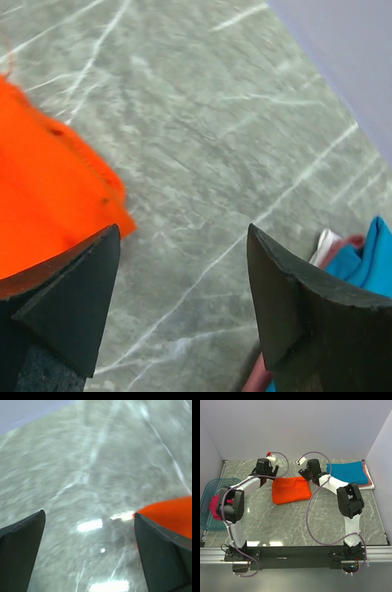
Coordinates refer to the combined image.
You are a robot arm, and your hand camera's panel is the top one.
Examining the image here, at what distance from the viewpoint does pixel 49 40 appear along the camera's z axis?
198mm

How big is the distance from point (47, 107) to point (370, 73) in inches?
10.46

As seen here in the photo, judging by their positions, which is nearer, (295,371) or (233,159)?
(295,371)

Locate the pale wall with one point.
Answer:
[383,82]

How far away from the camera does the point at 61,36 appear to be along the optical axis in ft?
0.662

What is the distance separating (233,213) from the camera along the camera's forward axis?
261 mm

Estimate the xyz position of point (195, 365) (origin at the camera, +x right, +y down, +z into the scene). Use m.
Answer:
(0.000, 0.131, 0.247)

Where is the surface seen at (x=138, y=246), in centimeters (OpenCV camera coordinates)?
(-4.0, 3.5, 22.6)

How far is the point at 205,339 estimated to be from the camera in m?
0.250

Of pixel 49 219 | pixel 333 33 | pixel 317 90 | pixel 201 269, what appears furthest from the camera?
pixel 317 90

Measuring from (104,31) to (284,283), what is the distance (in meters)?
0.204

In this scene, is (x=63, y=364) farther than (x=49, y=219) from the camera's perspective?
No

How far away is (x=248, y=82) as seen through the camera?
26.7cm

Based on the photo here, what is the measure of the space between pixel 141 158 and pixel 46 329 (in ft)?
0.526

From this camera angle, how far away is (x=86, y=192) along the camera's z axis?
171mm

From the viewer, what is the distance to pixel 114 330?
0.218 m

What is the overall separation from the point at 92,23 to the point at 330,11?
7.33 inches

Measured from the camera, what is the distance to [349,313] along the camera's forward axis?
0.050m
